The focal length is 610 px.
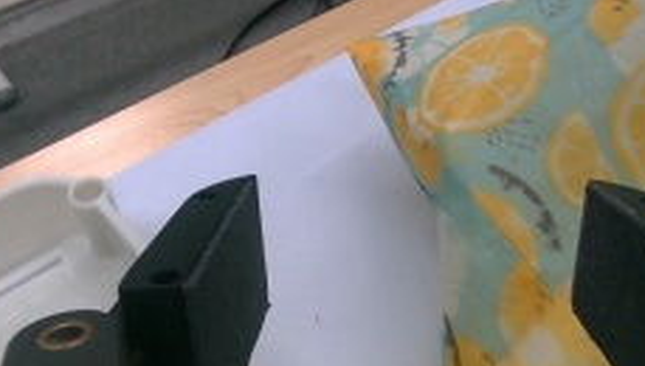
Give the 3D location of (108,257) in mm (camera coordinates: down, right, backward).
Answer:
(34, -96, -284)

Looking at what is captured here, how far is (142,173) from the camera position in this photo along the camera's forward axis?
32.5cm

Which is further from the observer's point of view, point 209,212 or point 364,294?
point 364,294

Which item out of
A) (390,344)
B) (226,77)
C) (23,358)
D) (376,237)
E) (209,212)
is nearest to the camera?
(23,358)

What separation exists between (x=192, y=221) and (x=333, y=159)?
23.8 centimetres

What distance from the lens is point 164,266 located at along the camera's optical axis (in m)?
0.082

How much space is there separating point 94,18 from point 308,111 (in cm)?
137.1

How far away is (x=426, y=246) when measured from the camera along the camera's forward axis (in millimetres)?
291

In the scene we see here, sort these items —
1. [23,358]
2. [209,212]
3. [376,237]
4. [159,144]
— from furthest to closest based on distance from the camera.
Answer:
[159,144] → [376,237] → [209,212] → [23,358]

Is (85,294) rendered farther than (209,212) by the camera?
Yes

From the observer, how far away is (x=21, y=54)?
1469 millimetres

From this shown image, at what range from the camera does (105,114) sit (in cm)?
133.5

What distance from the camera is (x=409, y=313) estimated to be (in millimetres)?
266

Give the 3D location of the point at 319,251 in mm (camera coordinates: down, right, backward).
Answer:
(33, -1, -290)

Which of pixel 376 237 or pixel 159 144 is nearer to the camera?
pixel 376 237

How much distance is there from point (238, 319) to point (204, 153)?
0.813 ft

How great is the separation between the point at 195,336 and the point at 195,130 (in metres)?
0.277

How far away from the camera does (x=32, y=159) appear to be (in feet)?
1.168

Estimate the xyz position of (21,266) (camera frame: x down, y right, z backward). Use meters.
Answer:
(0.038, -0.134, -0.283)

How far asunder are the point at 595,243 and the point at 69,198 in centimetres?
22.0

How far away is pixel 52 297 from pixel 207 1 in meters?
1.454

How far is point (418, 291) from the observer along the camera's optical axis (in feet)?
0.898

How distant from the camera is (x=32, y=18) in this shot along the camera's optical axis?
5.129ft
